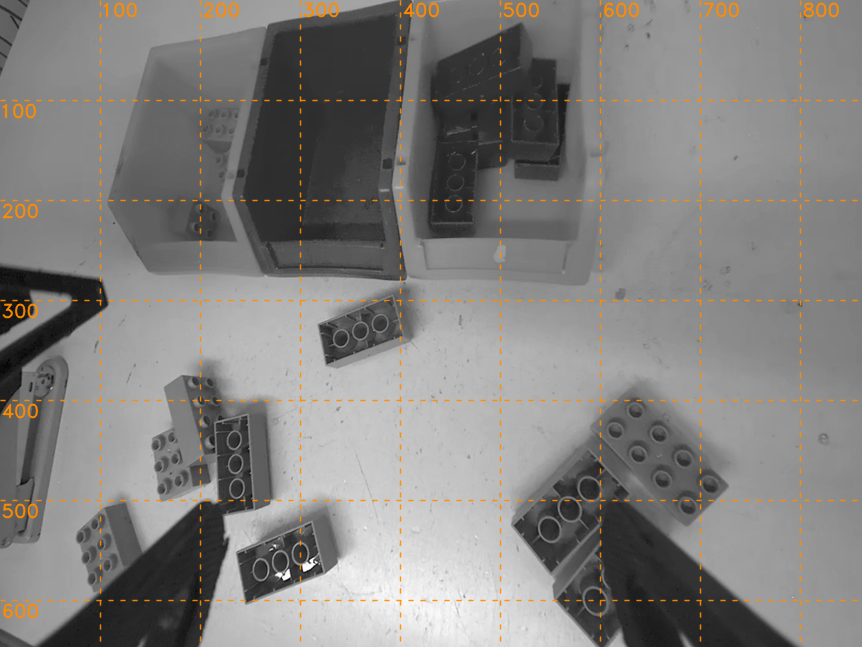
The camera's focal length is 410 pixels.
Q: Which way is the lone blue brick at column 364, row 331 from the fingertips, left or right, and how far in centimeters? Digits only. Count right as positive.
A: -3.0
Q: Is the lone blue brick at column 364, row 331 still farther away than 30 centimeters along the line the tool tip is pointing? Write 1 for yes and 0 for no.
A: 0
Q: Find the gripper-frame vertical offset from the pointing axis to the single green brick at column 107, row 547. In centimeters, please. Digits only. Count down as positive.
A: 22.4
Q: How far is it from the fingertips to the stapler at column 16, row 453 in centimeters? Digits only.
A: 44.6
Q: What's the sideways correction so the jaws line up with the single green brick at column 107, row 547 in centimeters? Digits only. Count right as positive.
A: -23.3
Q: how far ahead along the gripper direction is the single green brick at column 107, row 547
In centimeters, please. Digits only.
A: 14.2
